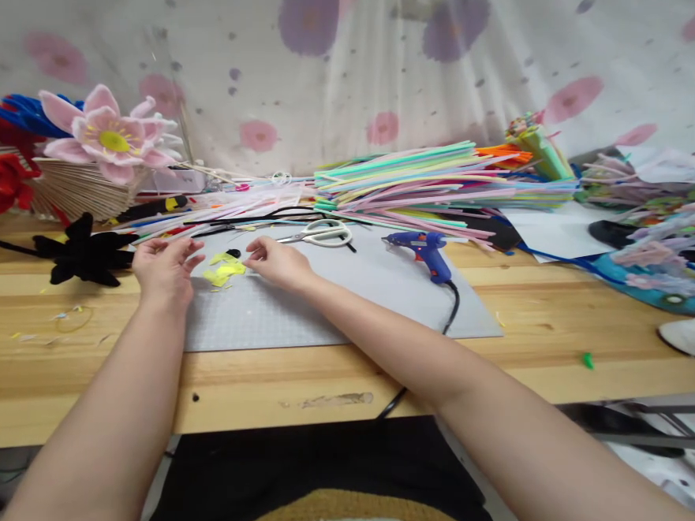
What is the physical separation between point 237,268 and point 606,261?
646 mm

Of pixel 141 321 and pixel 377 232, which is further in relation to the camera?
pixel 377 232

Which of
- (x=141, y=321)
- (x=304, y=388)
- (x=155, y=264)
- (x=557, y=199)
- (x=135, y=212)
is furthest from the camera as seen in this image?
(x=557, y=199)

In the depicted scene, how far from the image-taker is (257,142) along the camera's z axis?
49.9cm

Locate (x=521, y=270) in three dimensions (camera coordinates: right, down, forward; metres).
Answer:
(0.297, 0.025, 0.503)

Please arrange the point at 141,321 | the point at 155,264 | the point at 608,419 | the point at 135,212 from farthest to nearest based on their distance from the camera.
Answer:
the point at 608,419 → the point at 135,212 → the point at 155,264 → the point at 141,321

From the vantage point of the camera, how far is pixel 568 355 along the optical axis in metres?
0.38

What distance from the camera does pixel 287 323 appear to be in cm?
31.8

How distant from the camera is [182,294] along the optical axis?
254 mm

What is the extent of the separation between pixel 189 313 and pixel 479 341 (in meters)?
0.39

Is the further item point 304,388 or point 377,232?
point 377,232

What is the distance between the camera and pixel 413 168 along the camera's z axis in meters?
0.51

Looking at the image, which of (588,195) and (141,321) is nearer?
(141,321)

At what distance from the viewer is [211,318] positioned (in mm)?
301

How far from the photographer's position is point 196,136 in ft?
1.50

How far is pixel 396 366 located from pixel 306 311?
143 millimetres

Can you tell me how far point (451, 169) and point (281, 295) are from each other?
431 millimetres

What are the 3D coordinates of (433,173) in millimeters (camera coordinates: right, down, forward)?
(151, -211, 500)

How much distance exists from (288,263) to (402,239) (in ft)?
0.69

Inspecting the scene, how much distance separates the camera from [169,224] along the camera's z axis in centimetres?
39.5

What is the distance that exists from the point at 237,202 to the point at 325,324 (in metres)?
0.35

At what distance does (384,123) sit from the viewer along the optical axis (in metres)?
0.54

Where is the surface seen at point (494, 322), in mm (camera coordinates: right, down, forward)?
(202, 118, 395)
